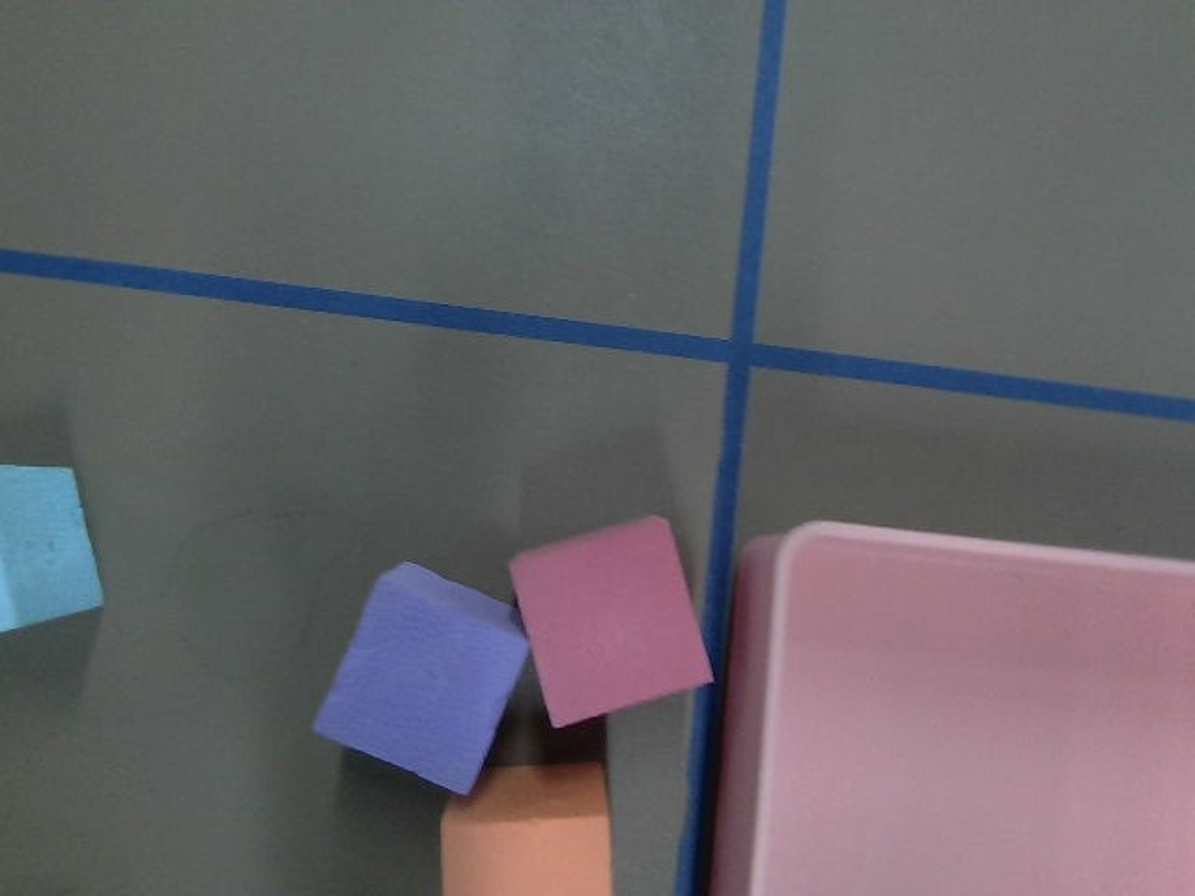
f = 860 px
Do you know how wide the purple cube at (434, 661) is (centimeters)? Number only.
5.7
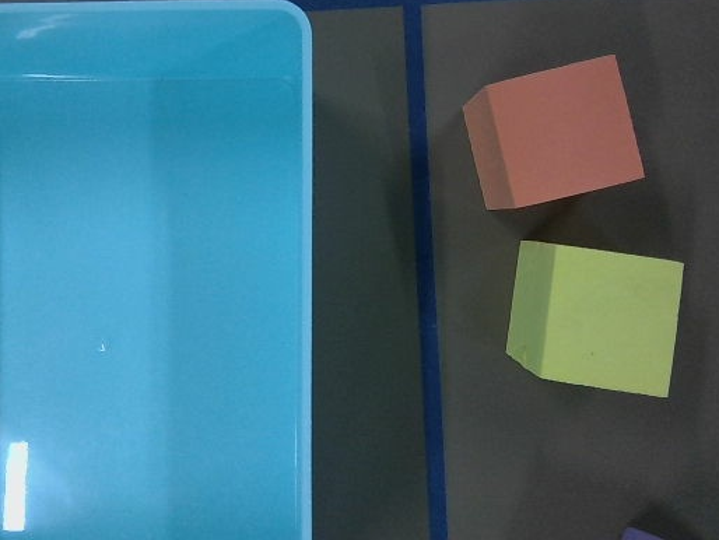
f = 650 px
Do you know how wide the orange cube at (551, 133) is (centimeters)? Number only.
7.8
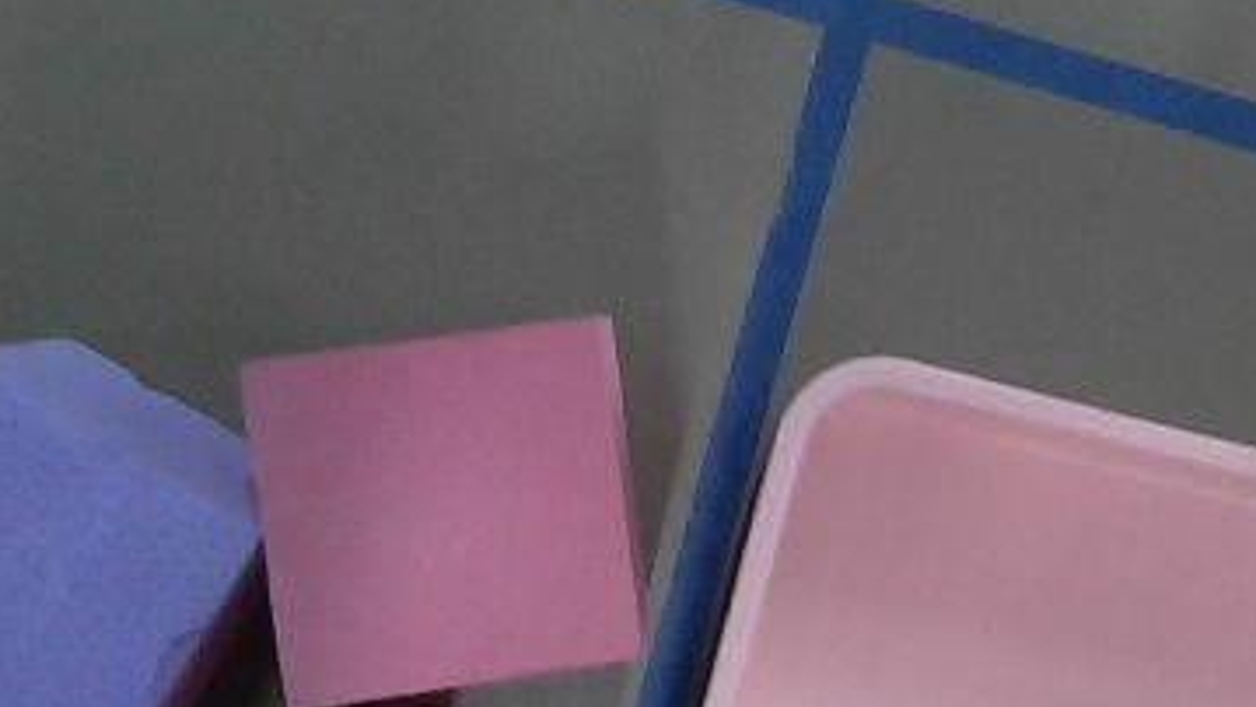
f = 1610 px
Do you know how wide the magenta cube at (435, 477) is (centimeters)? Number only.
5.9
